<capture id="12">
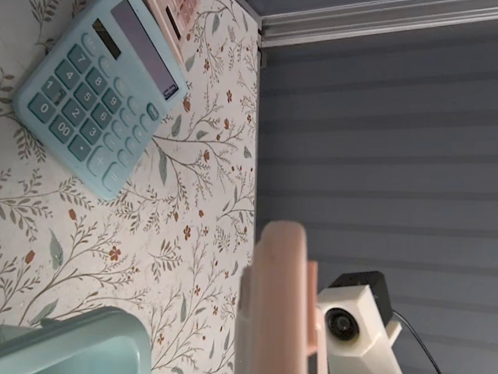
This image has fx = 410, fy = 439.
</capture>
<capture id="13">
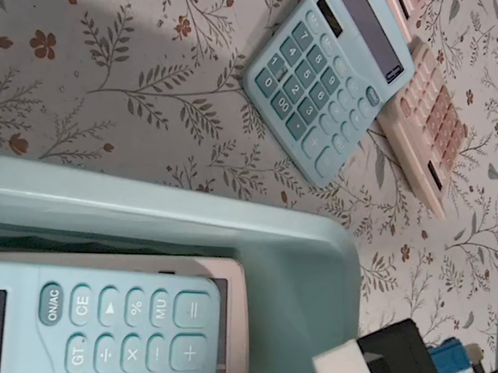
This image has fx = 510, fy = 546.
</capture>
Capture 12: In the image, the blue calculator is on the left.
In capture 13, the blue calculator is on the right.
